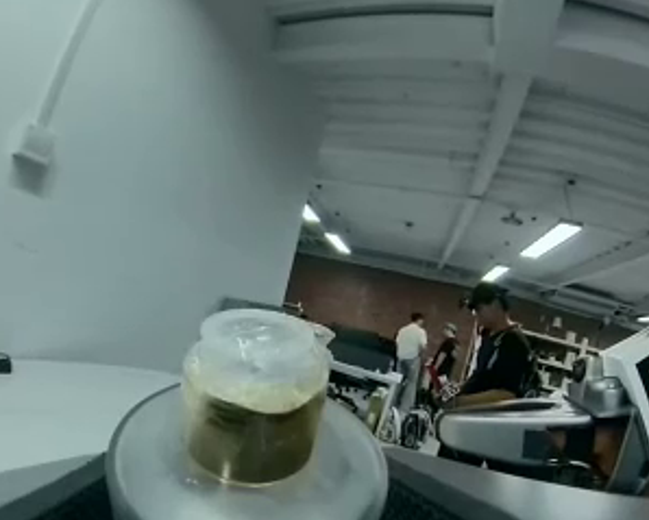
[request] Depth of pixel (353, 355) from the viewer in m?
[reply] I'd say 3.984 m.
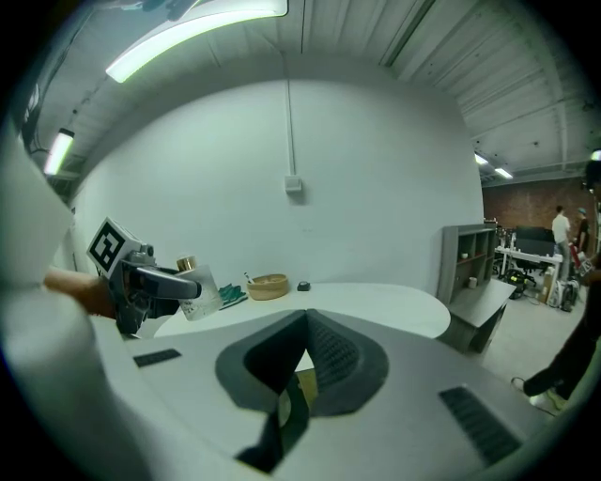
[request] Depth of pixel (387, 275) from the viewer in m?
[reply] I'd say 0.853 m.
